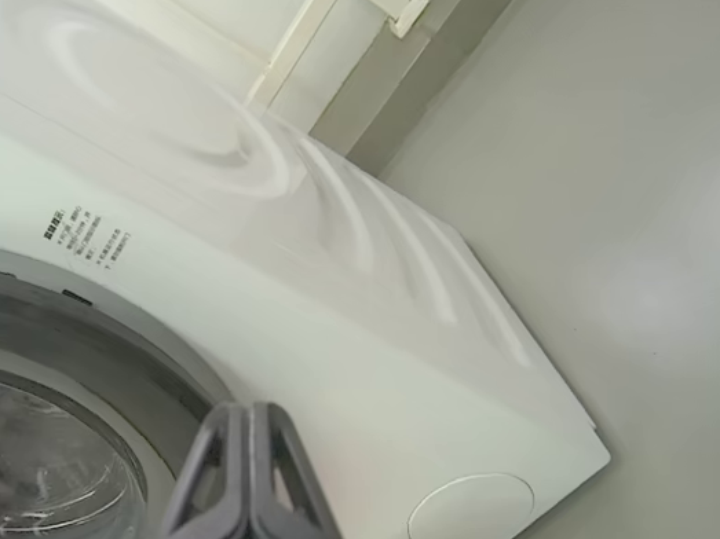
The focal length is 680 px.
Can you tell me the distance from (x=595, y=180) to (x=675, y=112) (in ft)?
0.314

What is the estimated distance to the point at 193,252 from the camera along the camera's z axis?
398 millimetres

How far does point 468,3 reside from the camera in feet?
3.527

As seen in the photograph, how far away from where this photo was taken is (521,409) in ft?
1.705

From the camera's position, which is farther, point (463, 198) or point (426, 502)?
point (463, 198)

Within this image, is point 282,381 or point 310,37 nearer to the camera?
point 282,381

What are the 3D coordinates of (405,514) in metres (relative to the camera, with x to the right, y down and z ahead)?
(0.035, 0.200, 0.557)

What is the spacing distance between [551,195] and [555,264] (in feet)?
0.332

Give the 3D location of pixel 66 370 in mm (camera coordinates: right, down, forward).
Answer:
(-176, 61, 381)

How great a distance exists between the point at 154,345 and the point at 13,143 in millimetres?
139

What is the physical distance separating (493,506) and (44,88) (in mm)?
465

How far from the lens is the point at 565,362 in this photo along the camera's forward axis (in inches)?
26.82

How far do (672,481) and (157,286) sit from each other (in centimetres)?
40.8

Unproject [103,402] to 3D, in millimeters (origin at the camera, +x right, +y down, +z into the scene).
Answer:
(-160, 83, 400)

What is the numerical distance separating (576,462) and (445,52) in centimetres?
71.8

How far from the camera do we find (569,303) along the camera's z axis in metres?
0.720

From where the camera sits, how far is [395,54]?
3.751ft

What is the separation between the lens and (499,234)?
2.820 feet

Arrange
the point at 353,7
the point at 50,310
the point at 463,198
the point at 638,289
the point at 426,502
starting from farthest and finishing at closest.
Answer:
the point at 353,7 > the point at 463,198 > the point at 638,289 > the point at 426,502 > the point at 50,310

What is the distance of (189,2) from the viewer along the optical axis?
1.108m

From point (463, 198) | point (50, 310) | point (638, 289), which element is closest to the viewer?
point (50, 310)

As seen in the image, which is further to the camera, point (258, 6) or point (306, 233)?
point (258, 6)

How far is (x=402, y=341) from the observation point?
0.469 meters
